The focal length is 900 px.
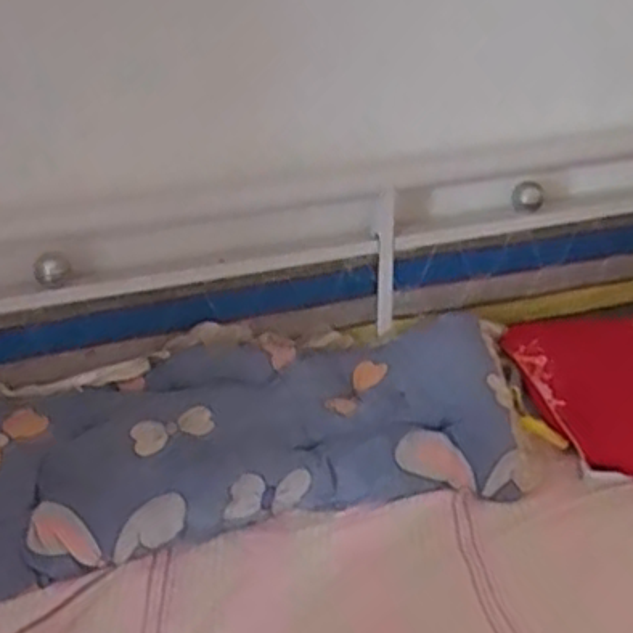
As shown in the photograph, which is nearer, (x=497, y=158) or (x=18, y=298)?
(x=18, y=298)

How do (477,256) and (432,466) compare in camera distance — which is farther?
(477,256)

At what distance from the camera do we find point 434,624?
110.7cm

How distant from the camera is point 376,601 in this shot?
1.152 meters

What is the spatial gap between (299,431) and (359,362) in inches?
7.71

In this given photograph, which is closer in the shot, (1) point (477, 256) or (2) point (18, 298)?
(2) point (18, 298)

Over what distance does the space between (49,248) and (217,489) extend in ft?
1.488

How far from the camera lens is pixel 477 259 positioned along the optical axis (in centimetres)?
165.7

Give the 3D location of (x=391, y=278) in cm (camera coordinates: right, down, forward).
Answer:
(13.2, -6.7, 159.9)

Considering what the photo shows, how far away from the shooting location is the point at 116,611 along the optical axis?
1154 mm

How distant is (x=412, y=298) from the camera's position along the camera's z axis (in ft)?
5.330

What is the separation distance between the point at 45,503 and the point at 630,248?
1.183m

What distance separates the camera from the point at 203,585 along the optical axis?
120.0 centimetres

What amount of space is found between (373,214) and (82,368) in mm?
551

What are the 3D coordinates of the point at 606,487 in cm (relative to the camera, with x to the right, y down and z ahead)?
(42.7, 25.2, 136.5)

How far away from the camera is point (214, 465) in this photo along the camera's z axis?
1.317 meters

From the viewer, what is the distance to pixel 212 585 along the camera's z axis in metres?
1.198

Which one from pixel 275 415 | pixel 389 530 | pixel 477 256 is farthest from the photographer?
pixel 477 256

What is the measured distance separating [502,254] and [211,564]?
0.794 meters

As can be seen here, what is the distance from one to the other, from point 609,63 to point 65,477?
48.83 inches

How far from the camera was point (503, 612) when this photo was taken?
107.8 centimetres

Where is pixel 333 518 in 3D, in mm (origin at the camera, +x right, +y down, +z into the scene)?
(24, 288, 1301)

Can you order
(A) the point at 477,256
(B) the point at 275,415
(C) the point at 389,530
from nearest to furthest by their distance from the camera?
1. (C) the point at 389,530
2. (B) the point at 275,415
3. (A) the point at 477,256
